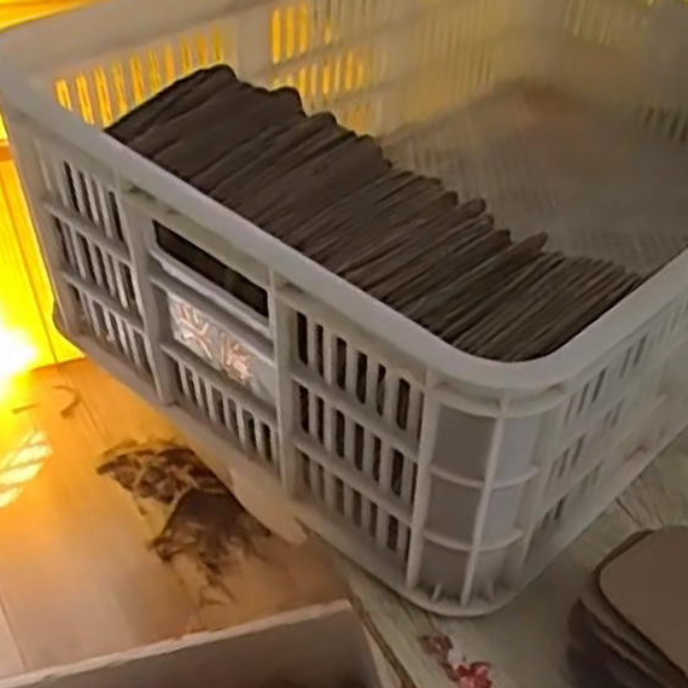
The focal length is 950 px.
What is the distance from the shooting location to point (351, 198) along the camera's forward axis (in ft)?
1.828

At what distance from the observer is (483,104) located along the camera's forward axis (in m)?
1.077

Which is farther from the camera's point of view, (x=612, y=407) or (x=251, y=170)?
(x=251, y=170)

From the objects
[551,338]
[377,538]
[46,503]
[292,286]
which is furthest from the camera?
[46,503]

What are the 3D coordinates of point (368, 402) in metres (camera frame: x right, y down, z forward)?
(0.013, 0.031, 0.500)

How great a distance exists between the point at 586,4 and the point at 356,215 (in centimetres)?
65.2

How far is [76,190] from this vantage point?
2.027ft

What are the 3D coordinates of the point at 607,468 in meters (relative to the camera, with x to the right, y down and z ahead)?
(0.179, 0.084, 0.622)

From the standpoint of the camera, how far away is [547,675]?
1.677 ft

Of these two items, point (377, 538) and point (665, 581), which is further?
point (377, 538)

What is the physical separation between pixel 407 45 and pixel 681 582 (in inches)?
25.51

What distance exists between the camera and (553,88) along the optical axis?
113.4 cm

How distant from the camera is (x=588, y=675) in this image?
1.649 feet

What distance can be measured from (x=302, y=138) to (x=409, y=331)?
21.1 cm

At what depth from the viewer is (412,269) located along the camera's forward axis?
506mm

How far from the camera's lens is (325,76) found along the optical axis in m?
0.908

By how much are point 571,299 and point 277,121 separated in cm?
24.2

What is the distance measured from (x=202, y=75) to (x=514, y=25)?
49.3 centimetres

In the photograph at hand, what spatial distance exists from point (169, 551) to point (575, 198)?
0.765 meters

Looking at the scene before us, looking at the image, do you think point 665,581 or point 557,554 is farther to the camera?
point 557,554

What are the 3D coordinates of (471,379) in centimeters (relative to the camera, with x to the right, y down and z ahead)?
(5.8, 1.6, 42.7)

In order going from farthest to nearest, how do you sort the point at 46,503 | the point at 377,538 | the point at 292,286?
1. the point at 46,503
2. the point at 377,538
3. the point at 292,286

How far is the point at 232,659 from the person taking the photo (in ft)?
3.245
